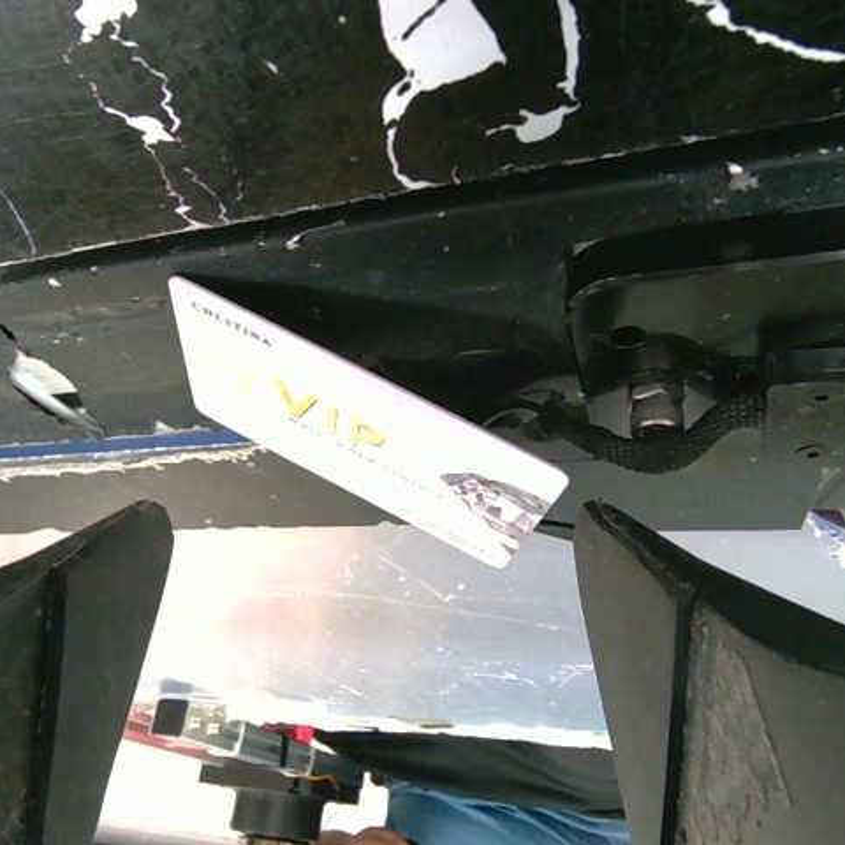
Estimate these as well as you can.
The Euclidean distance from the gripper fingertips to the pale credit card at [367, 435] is 2.0cm.
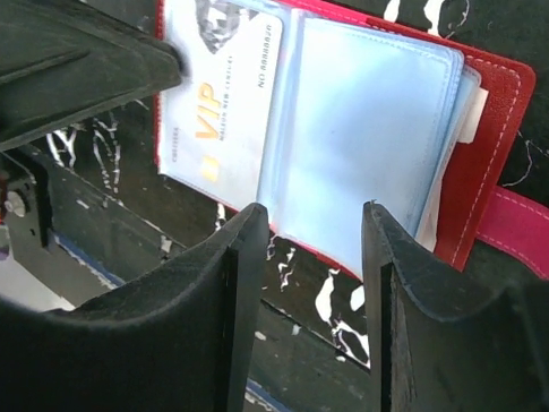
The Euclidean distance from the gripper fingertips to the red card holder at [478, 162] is 5.8cm.
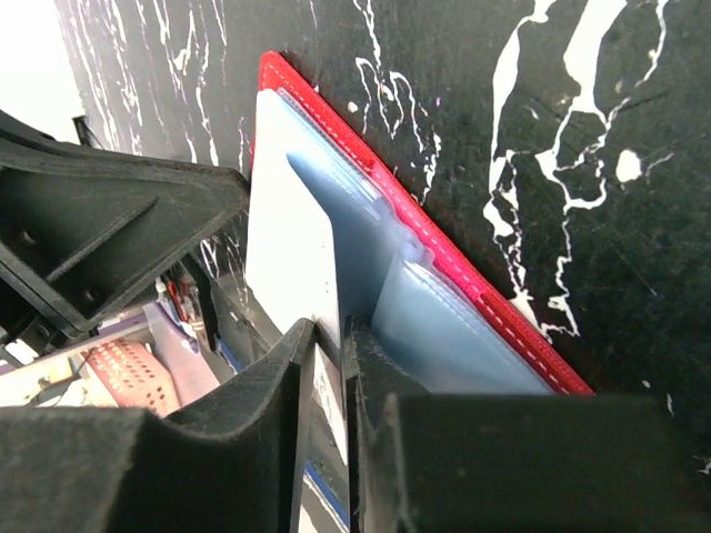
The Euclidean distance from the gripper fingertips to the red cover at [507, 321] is 6.4cm.
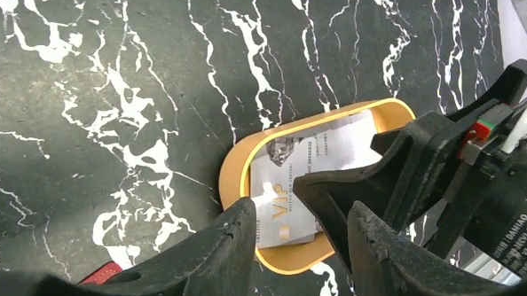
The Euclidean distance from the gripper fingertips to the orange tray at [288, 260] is 14.5cm.
